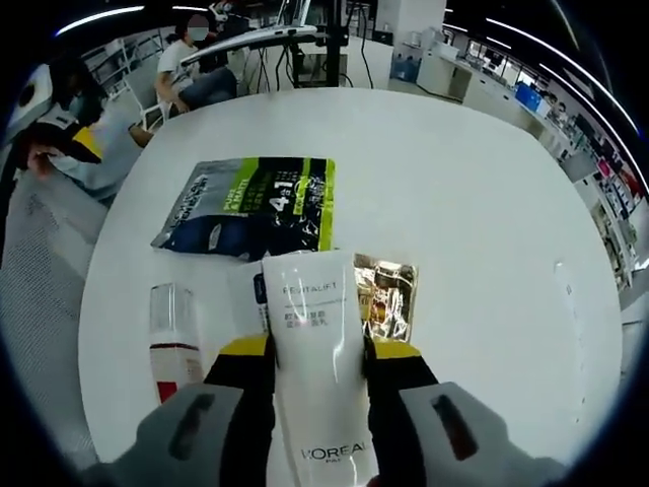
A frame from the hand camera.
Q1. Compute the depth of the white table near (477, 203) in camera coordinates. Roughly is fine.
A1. 7 inches.

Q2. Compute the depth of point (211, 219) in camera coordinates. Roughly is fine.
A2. 6 inches.

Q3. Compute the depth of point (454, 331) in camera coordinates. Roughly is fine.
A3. 5 inches.

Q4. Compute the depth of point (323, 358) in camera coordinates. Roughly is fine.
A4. 4 inches.

